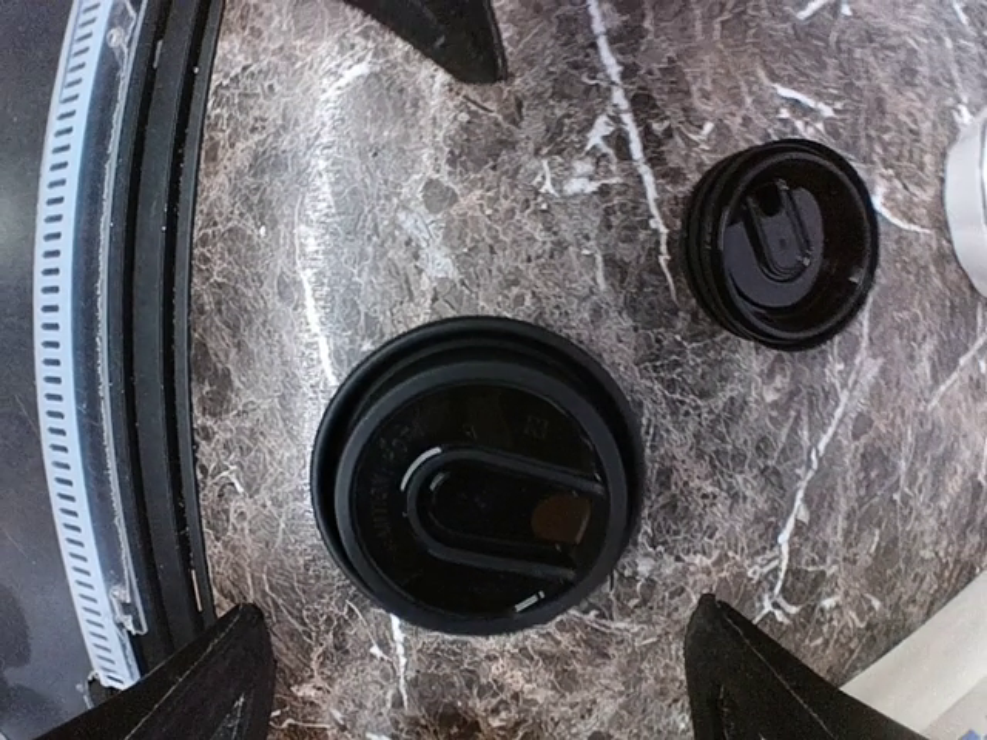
how far away is the black lid @ column 480, row 470 from the camera in this shot
(in centimetres) Answer: 12.2cm or so.
So if I just push forward from here, do I pass within 3cm of the black lid @ column 480, row 470? Reply YES or NO. Answer: YES
